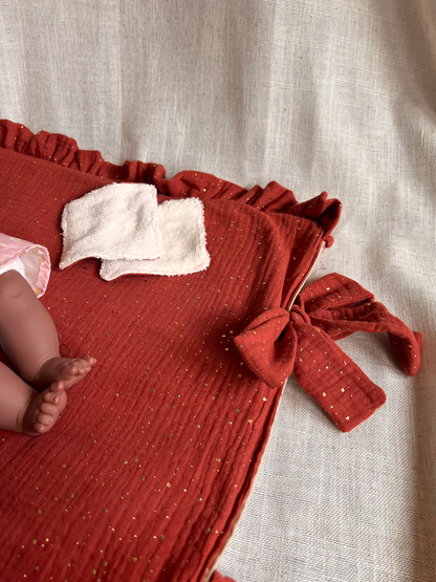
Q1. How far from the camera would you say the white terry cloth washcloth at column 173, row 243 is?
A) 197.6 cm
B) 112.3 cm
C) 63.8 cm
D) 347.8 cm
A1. C

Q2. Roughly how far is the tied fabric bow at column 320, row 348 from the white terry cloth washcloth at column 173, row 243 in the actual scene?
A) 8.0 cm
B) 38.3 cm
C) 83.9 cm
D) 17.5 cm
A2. D

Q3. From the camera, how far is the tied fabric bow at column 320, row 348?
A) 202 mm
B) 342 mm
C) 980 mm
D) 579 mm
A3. D

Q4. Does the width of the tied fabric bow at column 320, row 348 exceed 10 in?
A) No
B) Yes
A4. A

